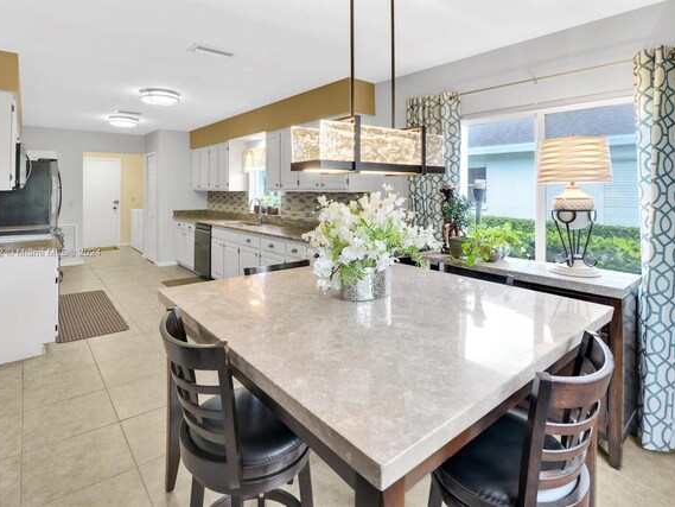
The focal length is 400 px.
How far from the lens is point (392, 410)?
0.88 m

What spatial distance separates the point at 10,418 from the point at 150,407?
81 centimetres

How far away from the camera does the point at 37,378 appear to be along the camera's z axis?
116 inches

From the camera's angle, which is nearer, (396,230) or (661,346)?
(396,230)

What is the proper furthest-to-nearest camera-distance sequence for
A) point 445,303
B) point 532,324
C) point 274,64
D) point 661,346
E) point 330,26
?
point 274,64, point 330,26, point 661,346, point 445,303, point 532,324

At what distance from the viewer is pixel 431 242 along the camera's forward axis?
68.0 inches

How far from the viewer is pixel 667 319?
2.29 meters

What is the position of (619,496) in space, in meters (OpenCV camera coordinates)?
(1.33, 1.15, 1.93)

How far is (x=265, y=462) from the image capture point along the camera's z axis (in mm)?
1202

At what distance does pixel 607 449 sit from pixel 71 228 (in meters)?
8.14

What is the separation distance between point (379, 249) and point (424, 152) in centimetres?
73

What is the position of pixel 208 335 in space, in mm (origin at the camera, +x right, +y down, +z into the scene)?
(-451, 285, 1393)

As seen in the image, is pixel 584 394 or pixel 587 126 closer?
pixel 584 394

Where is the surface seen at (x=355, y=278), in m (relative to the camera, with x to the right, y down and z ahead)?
(0.07, 0.11, 1.70)

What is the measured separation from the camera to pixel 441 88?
11.6 ft

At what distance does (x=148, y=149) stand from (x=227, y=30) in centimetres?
550

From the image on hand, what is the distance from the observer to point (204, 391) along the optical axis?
3.67 ft

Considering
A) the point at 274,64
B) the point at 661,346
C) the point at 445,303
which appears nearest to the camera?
the point at 445,303

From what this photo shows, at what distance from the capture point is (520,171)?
3.25 metres

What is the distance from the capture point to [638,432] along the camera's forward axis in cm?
244

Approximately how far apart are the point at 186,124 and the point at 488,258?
565 centimetres

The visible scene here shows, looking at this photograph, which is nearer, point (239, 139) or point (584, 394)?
point (584, 394)

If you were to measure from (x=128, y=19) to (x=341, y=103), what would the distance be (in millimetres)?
1974
